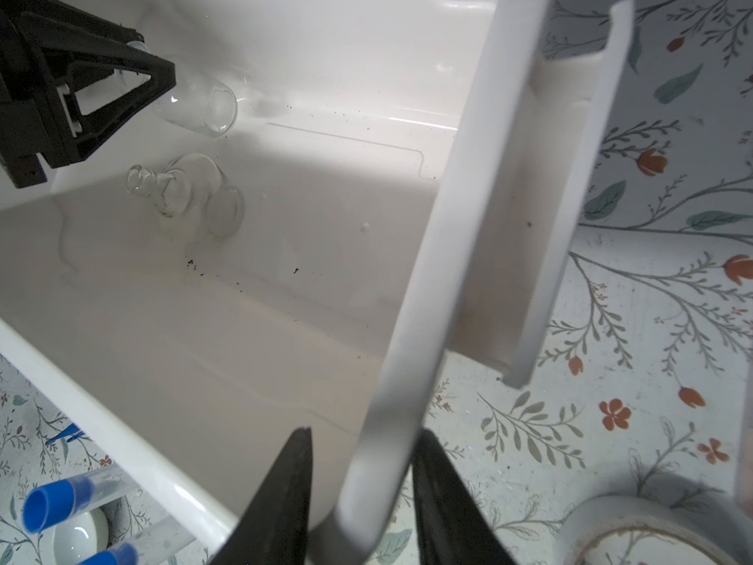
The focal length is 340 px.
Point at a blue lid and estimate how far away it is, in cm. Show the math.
Location: (48, 505)
Edges: (40, 486), (57, 523)
Size in pixels = √((57 − 40)² + (523 − 486)²) = 41 px
Real size ≈ 1.6 cm
Depth = focal length × real size / size in pixels = 340 × 1.6 / 41 = 13.3 cm
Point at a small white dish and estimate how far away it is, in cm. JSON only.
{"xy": [76, 538], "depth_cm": 33.1}
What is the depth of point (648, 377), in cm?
20.0
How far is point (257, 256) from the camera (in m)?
0.313
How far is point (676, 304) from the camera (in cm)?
20.1
